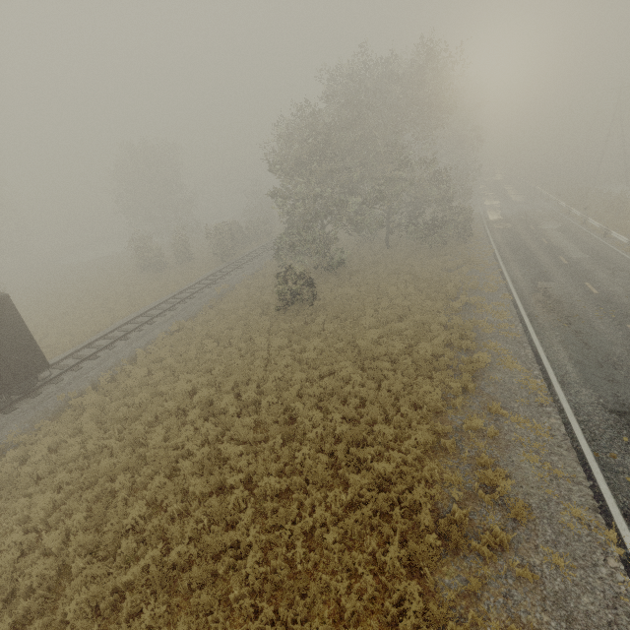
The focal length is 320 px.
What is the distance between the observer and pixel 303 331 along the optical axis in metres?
17.1

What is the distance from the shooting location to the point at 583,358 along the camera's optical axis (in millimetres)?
12062

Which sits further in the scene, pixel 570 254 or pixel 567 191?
pixel 567 191

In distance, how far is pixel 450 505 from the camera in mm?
8117

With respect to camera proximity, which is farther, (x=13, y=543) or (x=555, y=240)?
(x=555, y=240)

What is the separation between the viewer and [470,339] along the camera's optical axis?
1452cm

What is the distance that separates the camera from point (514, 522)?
7.51 meters

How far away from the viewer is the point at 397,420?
10.8 m

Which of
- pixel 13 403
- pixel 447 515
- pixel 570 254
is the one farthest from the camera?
pixel 570 254

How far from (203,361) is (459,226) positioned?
24349 millimetres

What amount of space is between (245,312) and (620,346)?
18.2 metres

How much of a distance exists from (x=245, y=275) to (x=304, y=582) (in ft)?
80.2

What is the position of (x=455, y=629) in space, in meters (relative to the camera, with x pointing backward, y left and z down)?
(-5.82, -2.59, 5.81)

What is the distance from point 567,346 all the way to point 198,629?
49.6 feet

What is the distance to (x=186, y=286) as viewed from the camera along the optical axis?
89.9ft

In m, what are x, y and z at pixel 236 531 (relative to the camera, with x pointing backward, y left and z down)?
(-8.14, 2.02, 5.58)

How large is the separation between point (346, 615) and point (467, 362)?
9686 millimetres

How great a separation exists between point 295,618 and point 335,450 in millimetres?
4204

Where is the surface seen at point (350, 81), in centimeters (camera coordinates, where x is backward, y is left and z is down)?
(-2148, -245, -1595)

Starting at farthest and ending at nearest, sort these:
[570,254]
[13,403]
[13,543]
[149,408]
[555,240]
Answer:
[555,240] > [570,254] > [13,403] > [149,408] > [13,543]

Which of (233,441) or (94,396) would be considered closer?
(233,441)

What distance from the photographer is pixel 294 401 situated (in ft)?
39.4
